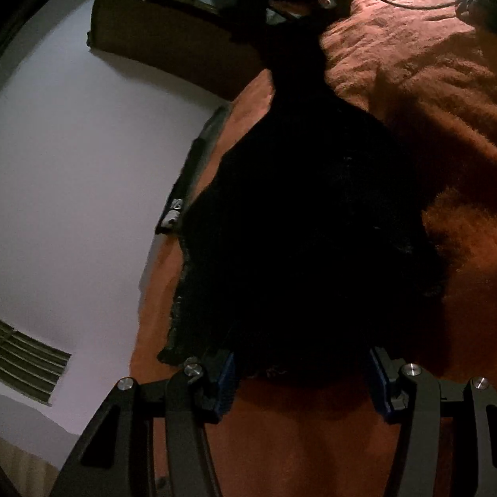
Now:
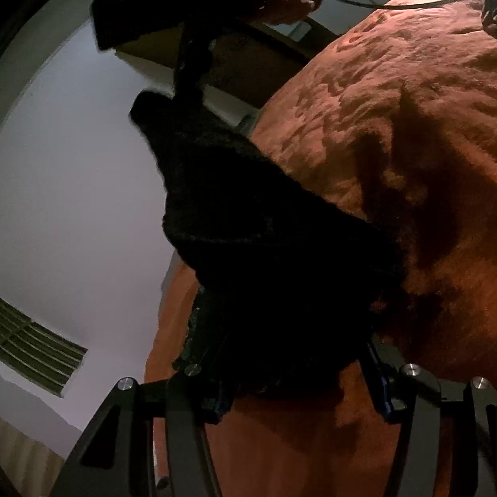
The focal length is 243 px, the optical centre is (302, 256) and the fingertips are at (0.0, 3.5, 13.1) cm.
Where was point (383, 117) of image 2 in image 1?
[359, 95]
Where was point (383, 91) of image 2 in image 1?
[358, 72]
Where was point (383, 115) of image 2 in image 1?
[359, 94]
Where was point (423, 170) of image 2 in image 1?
[399, 136]
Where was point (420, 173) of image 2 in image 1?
[396, 139]
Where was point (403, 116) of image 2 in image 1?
[378, 93]
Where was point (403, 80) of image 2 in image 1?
[378, 62]
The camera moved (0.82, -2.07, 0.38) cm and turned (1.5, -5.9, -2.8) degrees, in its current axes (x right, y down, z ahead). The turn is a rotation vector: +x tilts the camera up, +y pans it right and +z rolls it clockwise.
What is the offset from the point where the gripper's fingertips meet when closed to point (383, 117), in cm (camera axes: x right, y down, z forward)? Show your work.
Match in image 1: (359, 95)
Lens distortion: too large to triangulate
Depth by eye ≈ 18.8 cm
Right of the camera ≈ 7.4 cm
Down from the camera ≈ -12.7 cm
Offset = (right, down, depth) − fingertips = (7.4, -12.7, 18.8) − (0.0, 3.5, 13.1) = (7.4, -16.2, 5.7) cm
Would closing now pinch that exact spot? no
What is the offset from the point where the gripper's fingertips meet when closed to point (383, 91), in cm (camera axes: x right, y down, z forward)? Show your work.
Match in image 1: (358, 72)
Lens distortion: too large to triangulate
Depth by eye ≈ 20.0 cm
Right of the camera ≈ 8.4 cm
Down from the camera ≈ -17.2 cm
Offset = (right, down, depth) − fingertips = (8.4, -17.2, 20.0) − (0.0, 3.5, 13.1) = (8.4, -20.7, 6.9) cm
Would closing now pinch that exact spot? no
